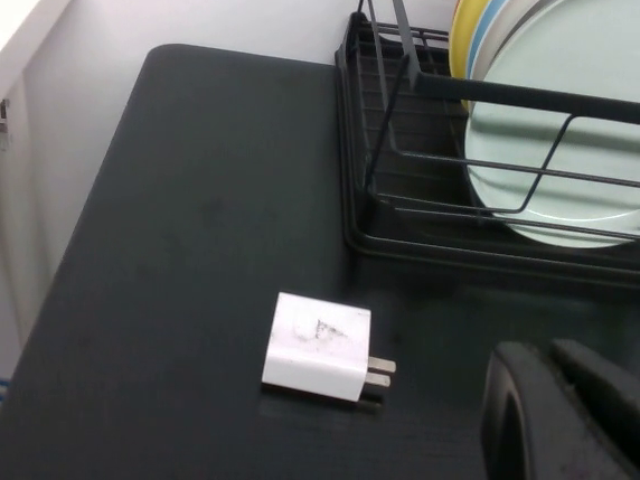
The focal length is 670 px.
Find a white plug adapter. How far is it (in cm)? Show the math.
Location: (318, 347)
Opposite edges: (323, 397), (342, 304)
Size in the image = √((342 − 323)² + (397 − 304)²) = 95 px
True size ≈ 5.2 cm
Distance from the camera = focal length × true size ÷ size in the image = 670 × 5.2 ÷ 95 = 36.7 cm
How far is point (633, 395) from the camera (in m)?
0.09
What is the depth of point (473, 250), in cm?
46.3
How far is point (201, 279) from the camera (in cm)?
42.3
